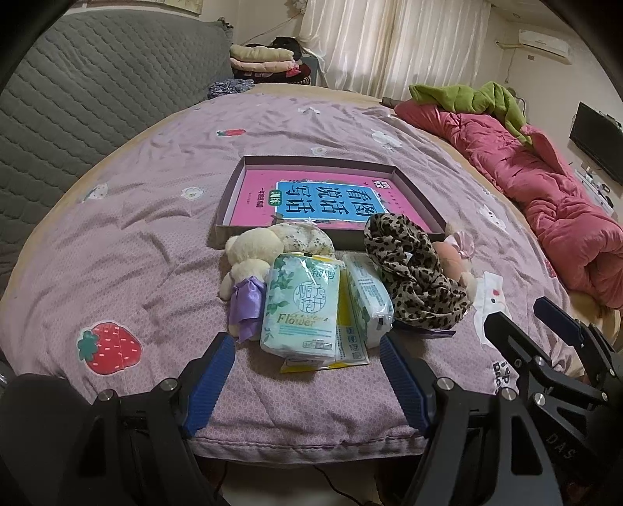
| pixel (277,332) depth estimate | 0.17 metres. |
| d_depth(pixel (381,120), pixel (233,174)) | 0.43 metres. |
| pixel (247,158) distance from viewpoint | 0.39 metres. |
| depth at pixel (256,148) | 0.47 metres. |
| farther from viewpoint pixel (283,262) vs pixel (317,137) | Pixel (317,137). |
